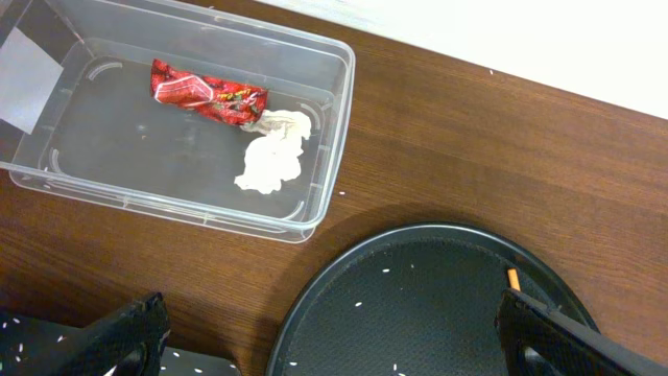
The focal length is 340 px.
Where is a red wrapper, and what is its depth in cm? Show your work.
Location: (231, 102)
Endpoints: (150, 80), (262, 110)
Size in pixels = sqrt((262 - 150)^2 + (110 - 80)^2) = 116 px
True size ≈ 13.3 cm
Distance = focal length * true size / size in pixels = 340 * 13.3 / 116 = 39.0 cm
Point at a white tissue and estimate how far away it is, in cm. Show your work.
Location: (275, 150)
Endpoints: (268, 193), (278, 111)
Size in pixels = sqrt((278 - 268)^2 + (193 - 111)^2) = 83 px
True size ≈ 9.2 cm
Distance = focal length * true size / size in pixels = 340 * 9.2 / 83 = 37.7 cm
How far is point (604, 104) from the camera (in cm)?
48.1
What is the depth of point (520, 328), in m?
0.08
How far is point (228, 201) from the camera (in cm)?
37.2
